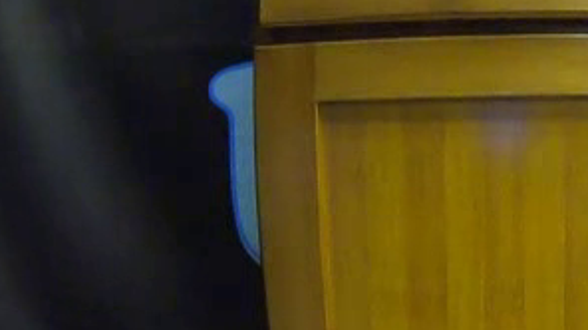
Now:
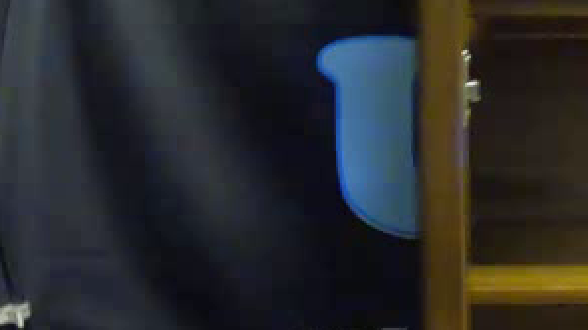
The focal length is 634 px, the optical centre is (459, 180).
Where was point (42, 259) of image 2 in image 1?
out of view
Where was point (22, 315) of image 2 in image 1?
out of view
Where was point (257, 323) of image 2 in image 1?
out of view
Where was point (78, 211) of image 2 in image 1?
out of view
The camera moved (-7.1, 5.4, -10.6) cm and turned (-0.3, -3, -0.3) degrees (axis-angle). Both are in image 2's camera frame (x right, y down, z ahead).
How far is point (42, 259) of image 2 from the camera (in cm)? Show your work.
In image 1: out of view, so can't triangulate
Depth ≈ 80.3 cm
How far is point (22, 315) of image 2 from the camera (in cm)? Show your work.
In image 1: out of view, so can't triangulate
Depth ≈ 76.0 cm
